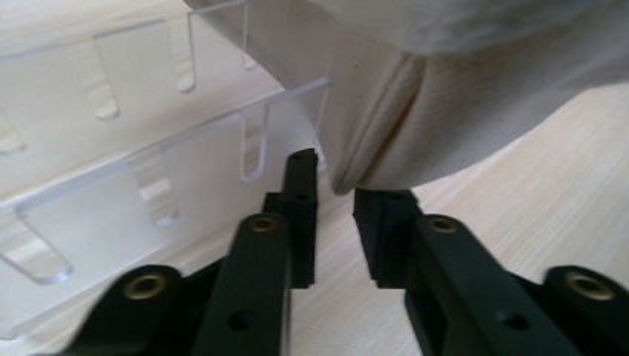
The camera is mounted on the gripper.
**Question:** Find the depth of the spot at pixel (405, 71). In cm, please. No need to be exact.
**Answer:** About 8 centimetres.

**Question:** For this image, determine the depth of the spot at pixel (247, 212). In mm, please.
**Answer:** It's about 160 millimetres away.

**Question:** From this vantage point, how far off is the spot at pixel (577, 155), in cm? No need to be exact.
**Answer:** Depth: 22 centimetres.

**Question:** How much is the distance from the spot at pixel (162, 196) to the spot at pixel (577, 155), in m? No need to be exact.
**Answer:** Straight line: 0.26 metres.

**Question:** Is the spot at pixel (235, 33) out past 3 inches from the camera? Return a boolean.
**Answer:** true

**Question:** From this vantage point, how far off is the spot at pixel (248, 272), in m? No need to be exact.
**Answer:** Its depth is about 0.06 metres.

